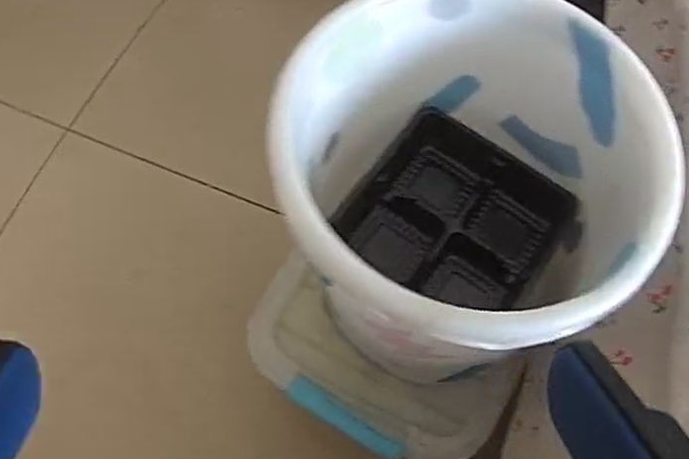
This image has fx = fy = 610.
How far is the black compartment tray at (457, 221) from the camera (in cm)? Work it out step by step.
Actual size ≈ 11.4 cm
Edge pixels: (374, 167), (539, 274)
Apparent size = sqrt((539 - 374)^2 + (274 - 167)^2) = 197 px
Distance = focal length * actual size / apparent size = 610 * 11.4 / 197 = 35.3 cm
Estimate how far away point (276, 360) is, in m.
0.384
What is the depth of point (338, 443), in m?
0.474
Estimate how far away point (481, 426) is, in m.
0.355
